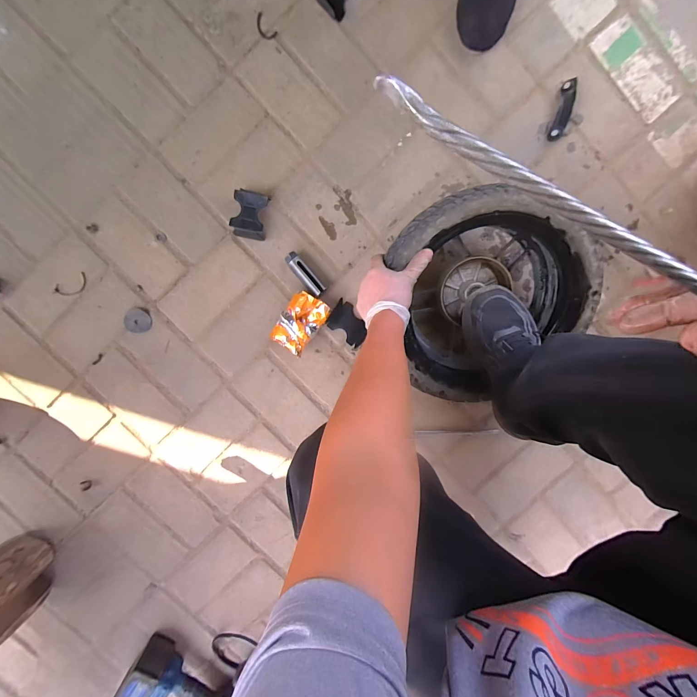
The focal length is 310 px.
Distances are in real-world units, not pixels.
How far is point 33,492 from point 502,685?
874 millimetres

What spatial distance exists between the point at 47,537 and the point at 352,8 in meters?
1.154

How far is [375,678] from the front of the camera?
6.10 inches

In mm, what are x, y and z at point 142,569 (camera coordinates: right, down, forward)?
(-423, 452, 636)

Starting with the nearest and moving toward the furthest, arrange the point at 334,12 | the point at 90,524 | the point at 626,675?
the point at 626,675, the point at 334,12, the point at 90,524

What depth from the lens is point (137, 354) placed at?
59.9 centimetres

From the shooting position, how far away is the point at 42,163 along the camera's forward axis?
22.25 inches

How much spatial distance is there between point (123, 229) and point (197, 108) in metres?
0.259

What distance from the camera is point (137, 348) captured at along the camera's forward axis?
59.7 cm

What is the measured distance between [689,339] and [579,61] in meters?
0.647

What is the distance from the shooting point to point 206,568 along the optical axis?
25.27 inches

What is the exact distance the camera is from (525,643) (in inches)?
7.36

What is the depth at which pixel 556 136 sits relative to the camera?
22.03 inches

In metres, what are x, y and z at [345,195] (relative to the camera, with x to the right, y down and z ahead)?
(-0.005, -0.284, 0.573)

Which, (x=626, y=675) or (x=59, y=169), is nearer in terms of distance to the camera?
(x=626, y=675)

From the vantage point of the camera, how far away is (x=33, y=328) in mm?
586

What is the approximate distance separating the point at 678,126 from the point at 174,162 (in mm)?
926

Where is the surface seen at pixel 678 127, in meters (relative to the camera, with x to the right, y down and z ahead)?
(0.607, -0.405, 0.566)

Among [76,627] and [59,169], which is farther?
[76,627]

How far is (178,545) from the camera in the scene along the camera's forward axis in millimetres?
634

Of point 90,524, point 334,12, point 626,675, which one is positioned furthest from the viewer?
point 90,524

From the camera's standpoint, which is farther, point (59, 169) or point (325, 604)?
point (59, 169)

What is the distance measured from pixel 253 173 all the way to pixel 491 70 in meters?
0.466
